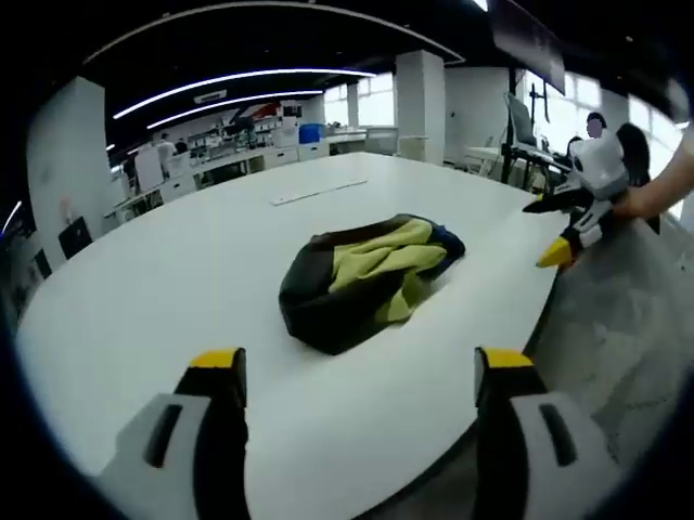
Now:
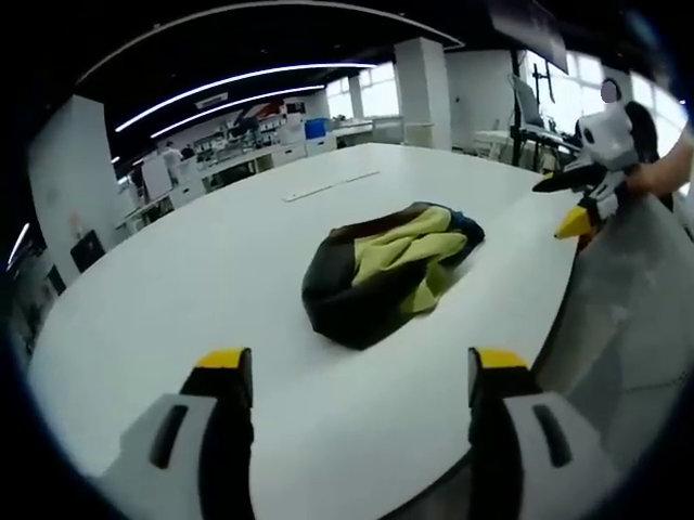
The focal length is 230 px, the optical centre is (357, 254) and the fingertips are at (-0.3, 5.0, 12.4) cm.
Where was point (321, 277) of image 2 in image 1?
[299, 282]
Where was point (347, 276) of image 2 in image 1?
[325, 282]
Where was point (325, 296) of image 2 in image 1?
[302, 300]
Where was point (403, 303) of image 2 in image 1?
[378, 312]
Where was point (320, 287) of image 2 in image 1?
[297, 291]
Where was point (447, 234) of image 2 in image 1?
[426, 247]
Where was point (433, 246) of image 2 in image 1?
[411, 258]
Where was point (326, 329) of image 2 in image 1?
[301, 334]
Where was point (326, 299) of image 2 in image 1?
[303, 304]
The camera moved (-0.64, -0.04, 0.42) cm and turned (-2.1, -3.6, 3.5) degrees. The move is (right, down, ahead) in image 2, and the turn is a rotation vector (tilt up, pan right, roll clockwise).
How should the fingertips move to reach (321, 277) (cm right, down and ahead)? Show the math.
Same point in image 1: (299, 282)
Lens distortion: small
Without the rotation = (299, 282) rotated by (2.1, 3.6, -3.5) degrees = (316, 276)
Shift in x = 316 - 321 = -5 px, too small to triangulate
Estimated depth ≈ 21.9 cm
Right of the camera = (x - centre x) × depth / focal length = (321 - 357) × 21.9 / 230 = -3.4 cm
Down from the camera = (y - centre y) × depth / focal length = (277 - 254) × 21.9 / 230 = 2.2 cm
From the fingertips = (right, down, depth) - fingertips = (-3.4, 2.2, 21.9) - (-0.3, 5.0, 12.4) = (-3.1, -2.8, 9.5) cm
Between the fingers? no
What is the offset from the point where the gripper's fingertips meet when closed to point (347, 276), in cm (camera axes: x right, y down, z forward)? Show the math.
Same point in image 1: (325, 282)
Lens distortion: small
Without the rotation = (325, 282) rotated by (2.1, 3.6, -3.5) degrees = (341, 275)
Shift in x = 341 - 347 = -6 px, too small to triangulate
Estimated depth ≈ 22.1 cm
Right of the camera = (x - centre x) × depth / focal length = (347 - 357) × 22.1 / 230 = -1.0 cm
Down from the camera = (y - centre y) × depth / focal length = (276 - 254) × 22.1 / 230 = 2.1 cm
From the fingertips = (right, down, depth) - fingertips = (-1.0, 2.1, 22.1) - (-0.3, 5.0, 12.4) = (-0.7, -2.9, 9.7) cm
Between the fingers? no
